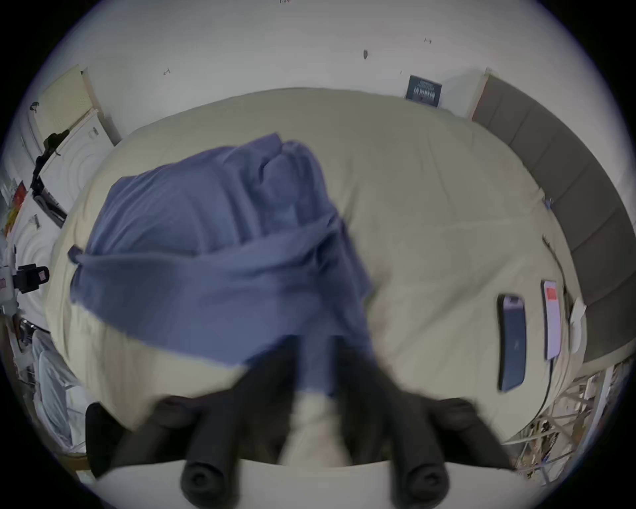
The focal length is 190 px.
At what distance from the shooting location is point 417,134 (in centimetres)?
37.9

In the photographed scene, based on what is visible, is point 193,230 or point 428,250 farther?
point 428,250

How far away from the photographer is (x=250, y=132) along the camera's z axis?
375mm

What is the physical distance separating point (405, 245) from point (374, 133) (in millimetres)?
300

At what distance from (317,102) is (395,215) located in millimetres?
507

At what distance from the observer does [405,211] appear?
257mm

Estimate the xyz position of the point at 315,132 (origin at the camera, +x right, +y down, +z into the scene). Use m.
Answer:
(-0.007, -0.275, 0.363)

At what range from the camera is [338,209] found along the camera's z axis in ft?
0.85

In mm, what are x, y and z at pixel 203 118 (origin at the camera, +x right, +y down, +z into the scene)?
(-415, -494, 476)

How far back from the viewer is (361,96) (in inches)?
21.19

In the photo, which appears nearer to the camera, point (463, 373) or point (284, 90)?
point (463, 373)

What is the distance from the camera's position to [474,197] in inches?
10.89

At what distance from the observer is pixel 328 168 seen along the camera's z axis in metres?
0.30

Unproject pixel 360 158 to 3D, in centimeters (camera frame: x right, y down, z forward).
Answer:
(7.8, -17.7, 31.3)

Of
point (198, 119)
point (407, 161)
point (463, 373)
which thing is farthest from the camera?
point (198, 119)

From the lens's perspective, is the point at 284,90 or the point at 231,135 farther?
the point at 284,90

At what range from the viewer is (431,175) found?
29.8 cm

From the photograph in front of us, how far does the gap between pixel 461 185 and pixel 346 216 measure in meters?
0.26

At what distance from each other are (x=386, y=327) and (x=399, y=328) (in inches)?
0.61

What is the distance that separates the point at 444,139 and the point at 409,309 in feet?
1.59

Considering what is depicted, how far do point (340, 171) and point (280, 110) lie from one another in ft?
1.15

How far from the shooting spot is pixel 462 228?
24.5cm

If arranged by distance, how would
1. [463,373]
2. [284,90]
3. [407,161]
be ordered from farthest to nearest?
[284,90]
[407,161]
[463,373]
